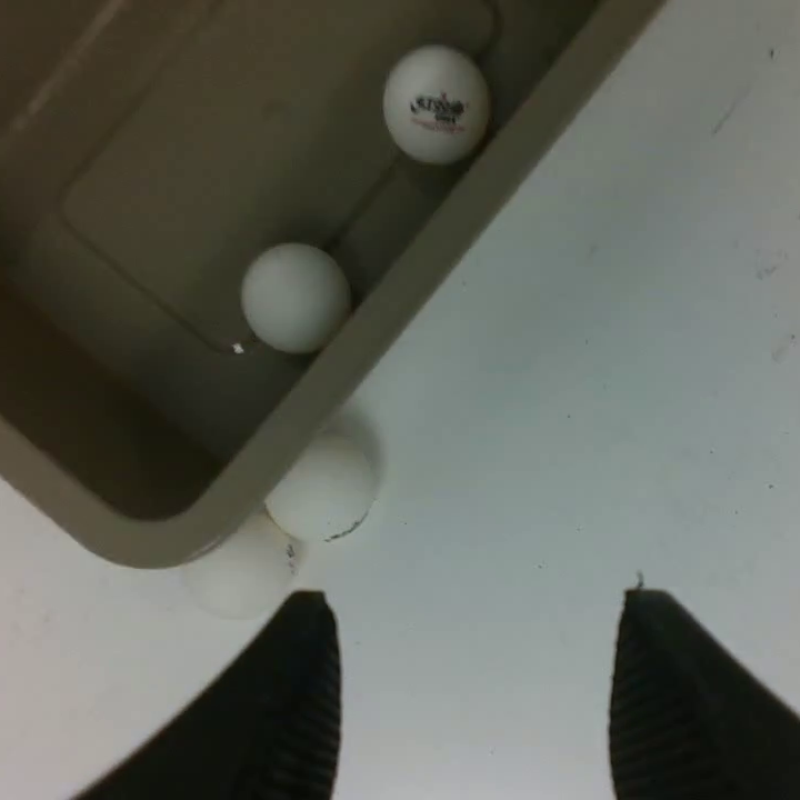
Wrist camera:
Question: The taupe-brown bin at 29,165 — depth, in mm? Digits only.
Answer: 411

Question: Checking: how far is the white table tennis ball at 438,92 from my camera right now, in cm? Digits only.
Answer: 35.9

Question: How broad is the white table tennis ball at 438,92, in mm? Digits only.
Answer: 39

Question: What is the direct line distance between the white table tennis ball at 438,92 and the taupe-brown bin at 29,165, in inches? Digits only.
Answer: 6.9

